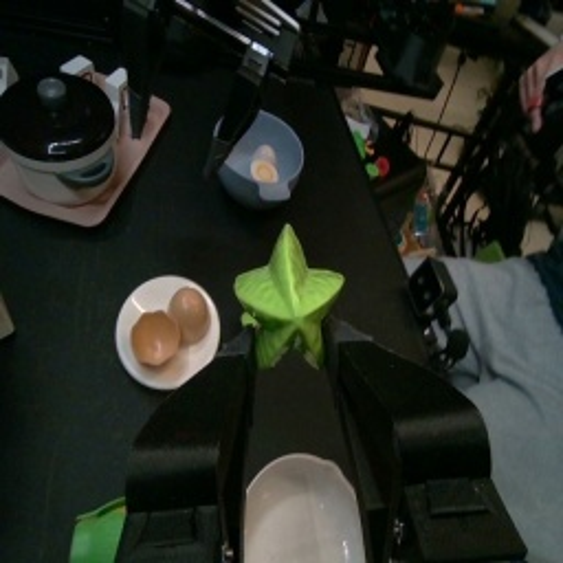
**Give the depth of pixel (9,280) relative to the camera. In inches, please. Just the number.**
13.2

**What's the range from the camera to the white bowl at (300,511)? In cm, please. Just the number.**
30.3

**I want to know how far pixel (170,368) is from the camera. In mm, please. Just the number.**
331

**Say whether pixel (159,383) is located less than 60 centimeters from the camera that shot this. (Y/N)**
Y

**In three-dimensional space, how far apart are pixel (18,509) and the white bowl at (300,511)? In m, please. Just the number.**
0.221

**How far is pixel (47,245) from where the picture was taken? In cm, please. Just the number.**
36.3

